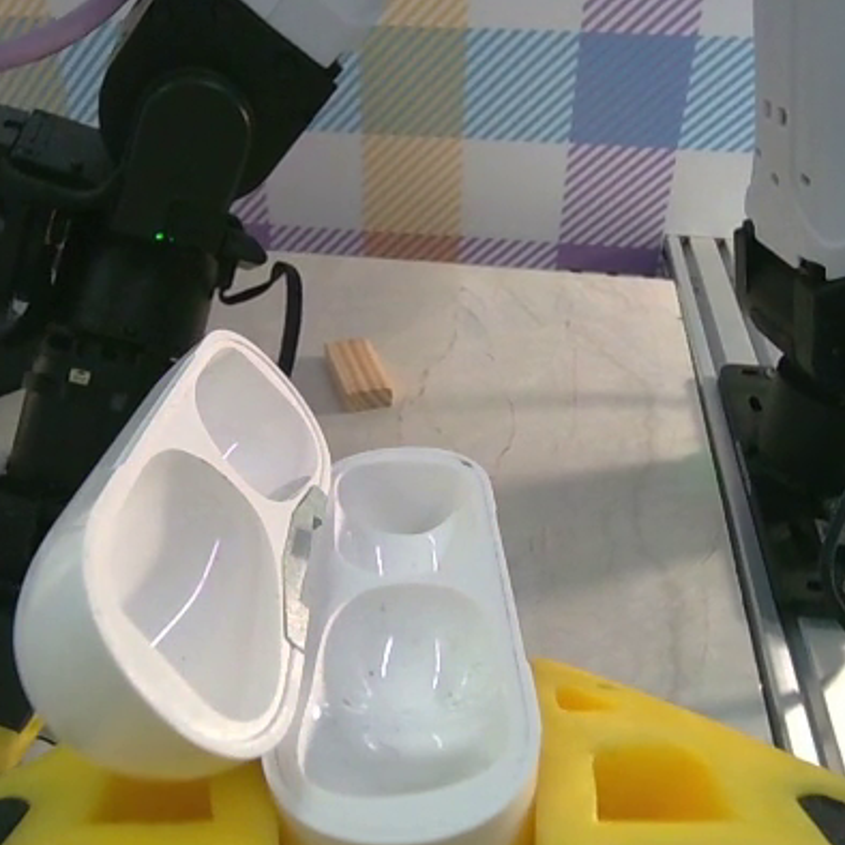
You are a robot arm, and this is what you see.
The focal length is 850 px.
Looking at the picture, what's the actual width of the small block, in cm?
~3.3 cm

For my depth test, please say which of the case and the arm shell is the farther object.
the arm shell

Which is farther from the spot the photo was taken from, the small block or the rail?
the small block

